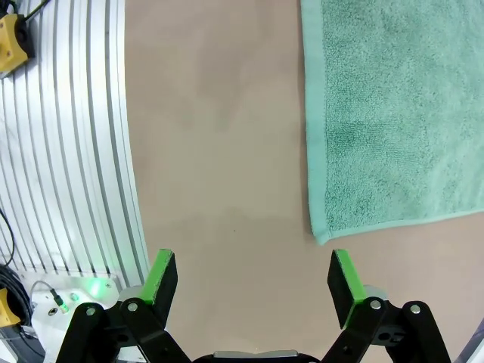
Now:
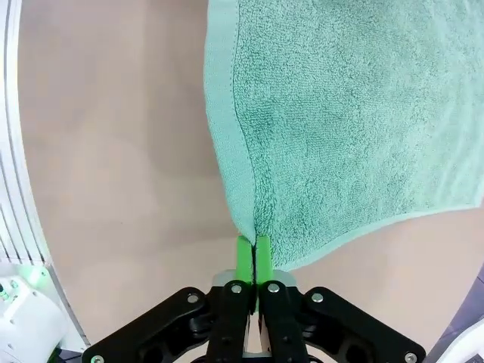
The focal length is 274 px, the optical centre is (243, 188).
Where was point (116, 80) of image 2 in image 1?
[240, 104]
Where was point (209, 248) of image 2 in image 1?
[309, 250]
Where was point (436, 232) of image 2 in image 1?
[477, 229]
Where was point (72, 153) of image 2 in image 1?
[191, 169]
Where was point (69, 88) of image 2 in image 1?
[190, 109]
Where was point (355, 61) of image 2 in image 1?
[424, 92]
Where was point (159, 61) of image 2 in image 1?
[278, 90]
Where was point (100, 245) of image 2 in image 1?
[209, 253]
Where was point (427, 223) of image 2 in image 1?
[470, 222]
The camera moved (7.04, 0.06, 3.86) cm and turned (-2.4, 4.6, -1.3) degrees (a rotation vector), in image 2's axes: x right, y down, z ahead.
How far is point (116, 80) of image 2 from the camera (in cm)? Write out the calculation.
Match in image 1: (240, 104)
Lens distortion: too large to triangulate
Depth by eye ≈ 16.6 cm
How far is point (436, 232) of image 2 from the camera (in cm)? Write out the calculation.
Match in image 1: (477, 229)
Lens distortion: too large to triangulate
Depth by eye ≈ 25.9 cm
